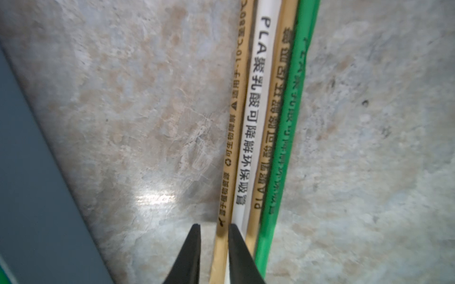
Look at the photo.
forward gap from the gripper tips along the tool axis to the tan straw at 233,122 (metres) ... 0.017
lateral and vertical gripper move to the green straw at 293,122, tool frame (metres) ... right: 0.039 / up: 0.058
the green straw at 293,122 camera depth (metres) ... 0.087
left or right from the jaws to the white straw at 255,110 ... right
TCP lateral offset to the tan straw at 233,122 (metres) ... right: 0.006
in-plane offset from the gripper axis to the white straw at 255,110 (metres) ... right: 0.017 / up: 0.065
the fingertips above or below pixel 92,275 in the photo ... above
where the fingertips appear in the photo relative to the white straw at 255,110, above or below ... below
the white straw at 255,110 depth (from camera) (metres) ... 0.082
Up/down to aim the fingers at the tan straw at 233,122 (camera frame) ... up
